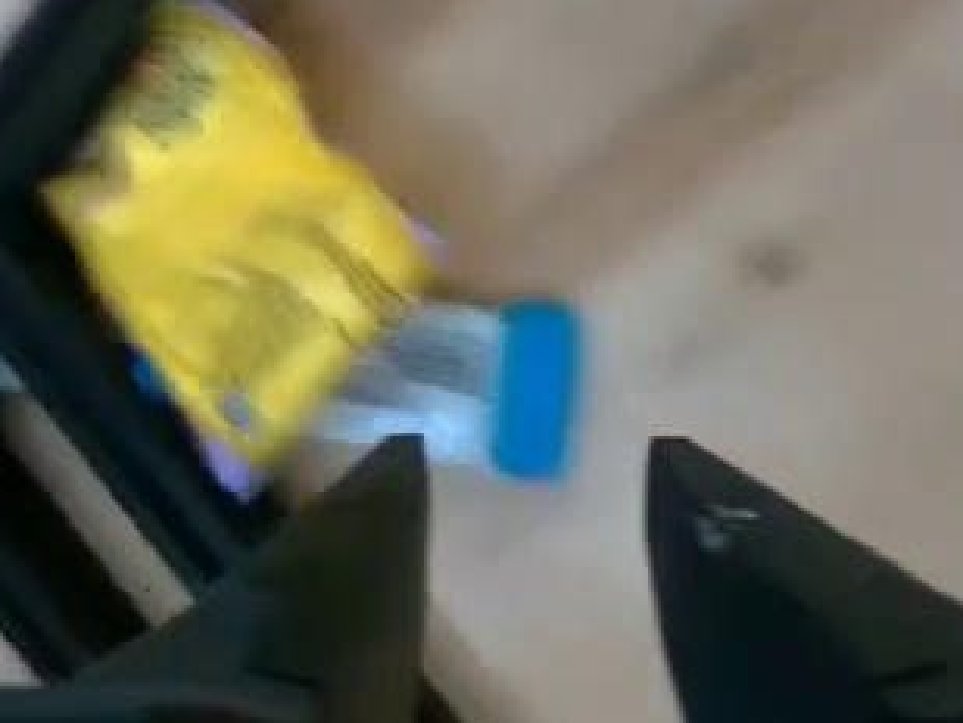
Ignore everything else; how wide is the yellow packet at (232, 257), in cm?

approx. 7.6 centimetres

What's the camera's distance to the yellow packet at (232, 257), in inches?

approx. 7.6 inches

